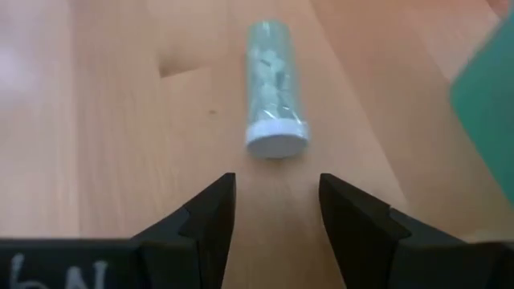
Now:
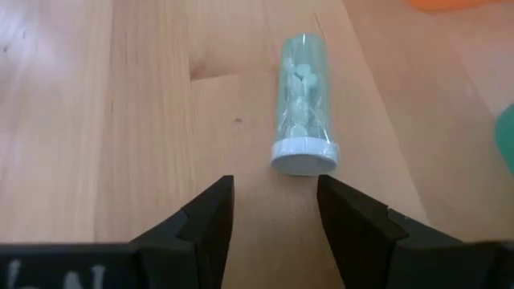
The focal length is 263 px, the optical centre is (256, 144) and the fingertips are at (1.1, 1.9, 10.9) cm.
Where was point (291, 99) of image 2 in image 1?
[260, 84]
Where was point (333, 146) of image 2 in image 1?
[303, 125]
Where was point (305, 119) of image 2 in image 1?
[275, 102]
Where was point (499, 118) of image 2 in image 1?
[453, 83]
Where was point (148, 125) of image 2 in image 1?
[123, 125]
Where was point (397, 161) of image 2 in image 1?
[367, 135]
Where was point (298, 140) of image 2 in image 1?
[269, 122]
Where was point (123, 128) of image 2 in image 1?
[97, 130]
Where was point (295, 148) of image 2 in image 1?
[267, 130]
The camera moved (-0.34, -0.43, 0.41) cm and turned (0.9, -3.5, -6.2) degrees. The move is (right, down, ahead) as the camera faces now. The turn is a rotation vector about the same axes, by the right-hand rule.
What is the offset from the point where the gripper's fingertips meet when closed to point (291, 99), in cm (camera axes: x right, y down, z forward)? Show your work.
In image 1: (260, 84)
Lens distortion: small
With the camera's turn undone = (260, 84) rotated by (-0.9, 3.5, 6.2) degrees = (282, 90)
Parallax in x = 282 - 291 = -9 px, too small to triangulate
Depth by eye ~ 11.5 cm
Right of the camera = (x - centre x) * depth / focal length = (291 - 256) * 11.5 / 263 = 1.5 cm
Down from the camera = (y - centre y) * depth / focal length = (99 - 144) * 11.5 / 263 = -2.0 cm
From the fingertips = (right, down, depth) - fingertips = (1.5, -2.0, 11.5) - (1.1, 1.9, 10.9) = (0.4, -3.9, 0.6) cm
Between the fingers? no
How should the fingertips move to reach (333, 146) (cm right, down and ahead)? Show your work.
In image 1: (303, 125)
Lens distortion: small
With the camera's turn undone = (303, 125) rotated by (-0.9, 3.5, 6.2) degrees = (321, 135)
Parallax in x = 321 - 333 = -12 px
Pixels from centre = 321 - 256 = 65 px
Depth = (focal length * move right - pixels from centre * move ahead) / parallax = (263 * (-0.34) - 65 * 0.41) / (-12) = (-89.42 - 26.65) / (-12) = -116.07 / (-12) = 9.7 cm
Right of the camera = (x - centre x) * depth / focal length = (333 - 256) * 9.7 / 263 = 2.8 cm
Down from the camera = (y - centre y) * depth / focal length = (146 - 144) * 9.7 / 263 = 0.1 cm
From the fingertips = (right, down, depth) - fingertips = (2.8, 0.1, 9.7) - (1.1, 1.9, 10.9) = (1.7, -1.8, -1.2) cm
Between the fingers? no
